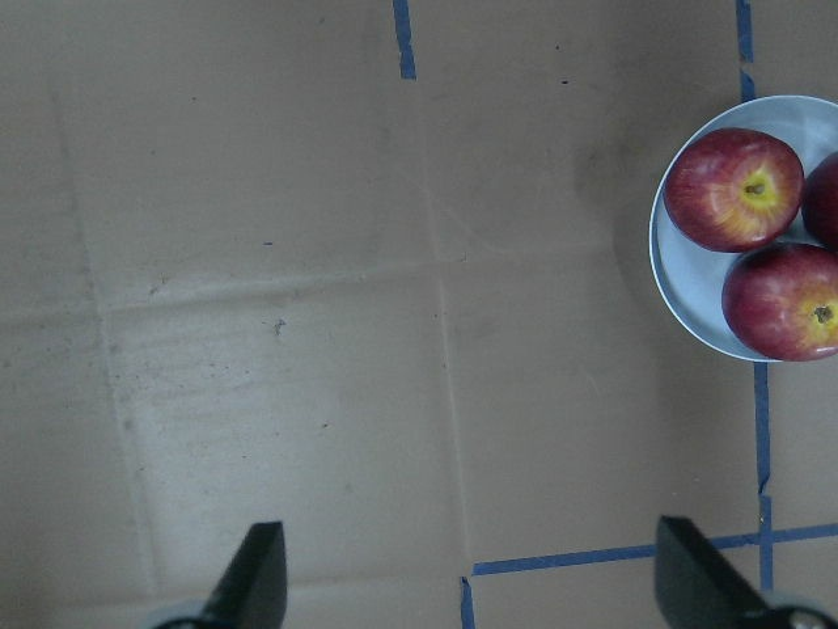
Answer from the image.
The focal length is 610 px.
Measuring the gap starting at the gripper and ending at the apple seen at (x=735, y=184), which direction would the ruler point, from the camera's view, right or left?
right
Turn this photo upside down. Is the apple then to the left or right of the gripper?
left
